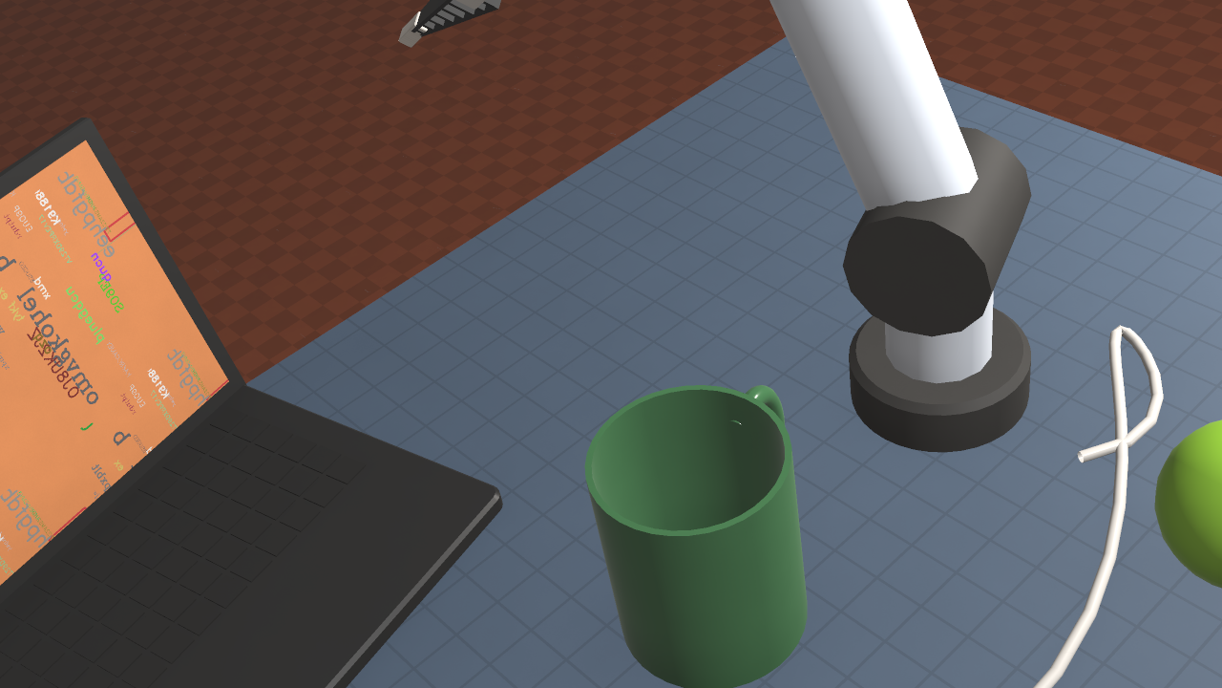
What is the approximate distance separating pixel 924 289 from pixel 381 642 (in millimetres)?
317

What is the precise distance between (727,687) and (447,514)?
7.20 inches

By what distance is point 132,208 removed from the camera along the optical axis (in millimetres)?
778

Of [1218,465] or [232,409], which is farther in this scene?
[232,409]

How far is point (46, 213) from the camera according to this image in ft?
2.422

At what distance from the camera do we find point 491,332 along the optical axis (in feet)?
2.857

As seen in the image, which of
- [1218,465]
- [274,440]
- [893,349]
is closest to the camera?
[1218,465]

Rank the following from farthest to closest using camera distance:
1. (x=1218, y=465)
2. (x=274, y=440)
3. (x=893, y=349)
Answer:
(x=274, y=440) > (x=893, y=349) > (x=1218, y=465)

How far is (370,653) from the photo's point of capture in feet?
2.262

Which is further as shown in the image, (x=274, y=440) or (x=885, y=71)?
(x=274, y=440)

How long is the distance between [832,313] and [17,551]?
1.554ft

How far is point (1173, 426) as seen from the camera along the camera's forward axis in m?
0.727

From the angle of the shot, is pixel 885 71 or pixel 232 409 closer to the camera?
pixel 885 71

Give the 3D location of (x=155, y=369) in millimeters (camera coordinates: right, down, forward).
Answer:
(-260, 14, 800)

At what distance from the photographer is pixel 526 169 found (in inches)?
96.55

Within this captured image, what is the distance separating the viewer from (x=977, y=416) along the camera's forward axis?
717mm

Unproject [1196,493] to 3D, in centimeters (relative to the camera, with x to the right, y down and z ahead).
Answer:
(25.6, 6.5, 61.4)

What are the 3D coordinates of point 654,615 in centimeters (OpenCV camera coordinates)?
(1.9, 12.1, 62.3)

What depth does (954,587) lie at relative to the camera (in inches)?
26.46

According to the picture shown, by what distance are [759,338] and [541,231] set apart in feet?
0.626

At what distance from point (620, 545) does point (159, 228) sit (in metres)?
2.073

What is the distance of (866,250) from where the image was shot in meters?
0.674

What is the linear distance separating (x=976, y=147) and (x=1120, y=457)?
0.570 ft
